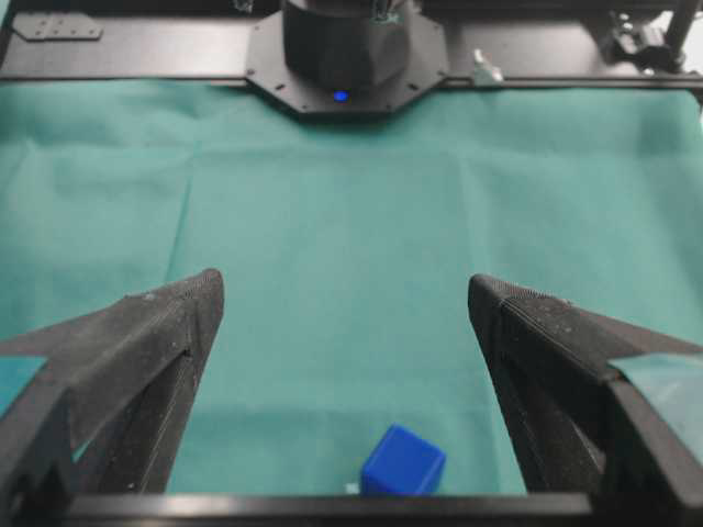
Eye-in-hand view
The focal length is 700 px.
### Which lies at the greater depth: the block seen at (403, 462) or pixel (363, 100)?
Probably pixel (363, 100).

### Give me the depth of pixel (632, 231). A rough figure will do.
569mm.

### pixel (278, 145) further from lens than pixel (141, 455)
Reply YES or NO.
YES.

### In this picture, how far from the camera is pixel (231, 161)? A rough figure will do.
It's roughly 615mm from the lens.

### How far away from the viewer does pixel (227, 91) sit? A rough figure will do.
Pixel (227, 91) sits about 669mm away.

